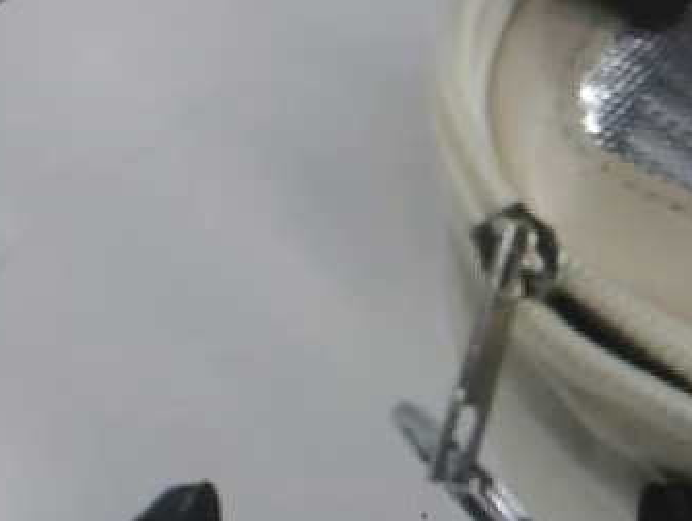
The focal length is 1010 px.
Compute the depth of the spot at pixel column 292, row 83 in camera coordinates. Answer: Around 32.9 cm.
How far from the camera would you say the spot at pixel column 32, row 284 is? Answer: Somewhere near 31.3 cm.
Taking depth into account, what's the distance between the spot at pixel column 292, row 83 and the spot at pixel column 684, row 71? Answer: Roughly 21.5 cm.
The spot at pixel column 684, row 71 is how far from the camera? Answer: 12.5 cm, roughly.
